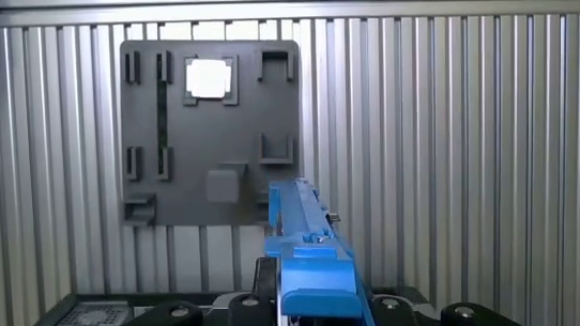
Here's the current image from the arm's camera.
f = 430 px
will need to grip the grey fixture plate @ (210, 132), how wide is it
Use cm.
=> Around 20.7 cm, I'd say.
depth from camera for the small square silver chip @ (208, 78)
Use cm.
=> Its depth is about 48.1 cm.
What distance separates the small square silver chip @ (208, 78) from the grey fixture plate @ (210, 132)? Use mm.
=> Around 61 mm, point to point.
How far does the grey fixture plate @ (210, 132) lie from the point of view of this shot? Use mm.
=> Maybe 491 mm.
